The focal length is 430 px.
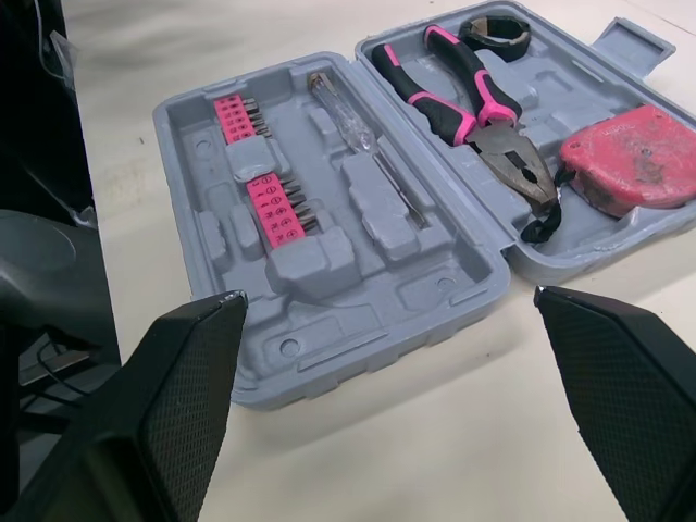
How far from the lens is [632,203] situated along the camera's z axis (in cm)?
19.3

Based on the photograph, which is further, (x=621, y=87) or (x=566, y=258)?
(x=621, y=87)

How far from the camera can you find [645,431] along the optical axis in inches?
2.59

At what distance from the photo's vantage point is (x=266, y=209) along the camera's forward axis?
209 mm

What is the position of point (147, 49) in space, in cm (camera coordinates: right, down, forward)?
(-16.6, -17.1, 34.3)

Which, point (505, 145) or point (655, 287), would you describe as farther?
point (505, 145)

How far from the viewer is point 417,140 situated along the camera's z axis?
0.749 ft

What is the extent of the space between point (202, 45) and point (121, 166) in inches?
5.60

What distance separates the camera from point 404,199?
21.0 cm

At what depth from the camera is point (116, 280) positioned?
206 mm

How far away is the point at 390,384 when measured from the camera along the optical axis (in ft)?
0.54

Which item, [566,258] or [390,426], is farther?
[566,258]

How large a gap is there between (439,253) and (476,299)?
3.2 cm

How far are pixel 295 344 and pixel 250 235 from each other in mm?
58

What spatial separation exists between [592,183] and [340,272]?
127mm

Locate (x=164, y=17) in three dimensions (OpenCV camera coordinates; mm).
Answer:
(-166, -215, 375)

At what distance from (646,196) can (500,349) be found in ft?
0.32

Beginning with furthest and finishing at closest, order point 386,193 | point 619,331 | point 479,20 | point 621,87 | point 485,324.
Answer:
point 479,20 → point 621,87 → point 386,193 → point 485,324 → point 619,331

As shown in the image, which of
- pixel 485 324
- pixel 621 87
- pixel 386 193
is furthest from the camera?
pixel 621 87

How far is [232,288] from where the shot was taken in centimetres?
19.0

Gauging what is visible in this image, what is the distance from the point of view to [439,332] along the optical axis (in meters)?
0.17

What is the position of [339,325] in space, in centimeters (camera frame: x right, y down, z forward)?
(-0.5, 2.6, 17.7)

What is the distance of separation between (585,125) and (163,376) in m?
0.24
